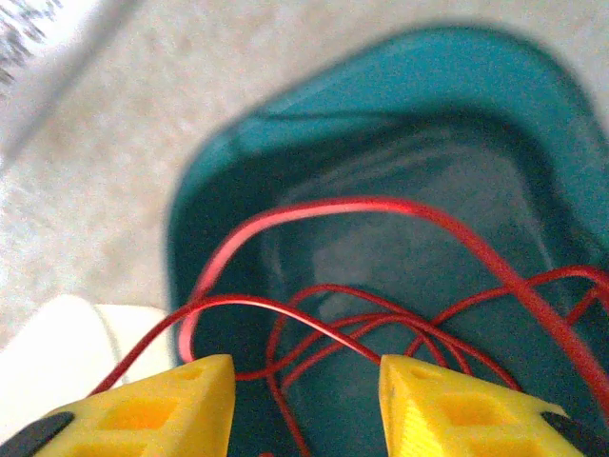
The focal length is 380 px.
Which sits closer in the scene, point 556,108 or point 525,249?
point 556,108

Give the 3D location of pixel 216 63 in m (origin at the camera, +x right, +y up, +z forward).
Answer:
(-0.062, 0.119, 0.263)

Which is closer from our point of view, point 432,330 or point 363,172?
point 432,330

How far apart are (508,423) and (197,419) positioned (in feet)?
0.175

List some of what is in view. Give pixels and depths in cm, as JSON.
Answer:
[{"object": "teal tray", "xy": [495, 57], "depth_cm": 11.4}]

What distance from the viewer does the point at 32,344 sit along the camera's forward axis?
0.779 feet

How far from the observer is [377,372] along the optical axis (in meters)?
0.177

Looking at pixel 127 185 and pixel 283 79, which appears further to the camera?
pixel 127 185

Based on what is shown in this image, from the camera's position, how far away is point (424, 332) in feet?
0.544

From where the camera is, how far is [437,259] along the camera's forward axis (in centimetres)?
16.9

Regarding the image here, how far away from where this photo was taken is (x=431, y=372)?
79mm

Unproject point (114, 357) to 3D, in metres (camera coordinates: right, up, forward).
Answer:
(-0.094, -0.062, 0.183)

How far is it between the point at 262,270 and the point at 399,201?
8.4cm

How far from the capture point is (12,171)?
0.414 meters

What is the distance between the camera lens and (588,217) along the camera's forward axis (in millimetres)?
111

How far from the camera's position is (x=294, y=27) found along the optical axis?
23.1cm

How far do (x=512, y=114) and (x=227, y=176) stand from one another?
0.121 meters

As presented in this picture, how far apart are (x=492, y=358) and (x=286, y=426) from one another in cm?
10.6
